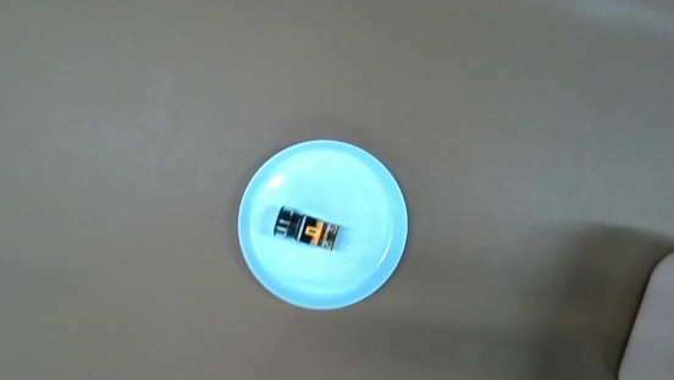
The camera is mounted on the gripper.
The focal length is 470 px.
Quick check: is the round light-blue plate at (371,253) more than 6 inches wide? (yes/no) Yes
Which 3D move takes the tiny black-bodied orange switch at (305,230) to the round light-blue plate at (371,253), stated as camera left/right, up/down and forward/back distances? I need it in inches. right 3.0, down 1.0, forward 1.3
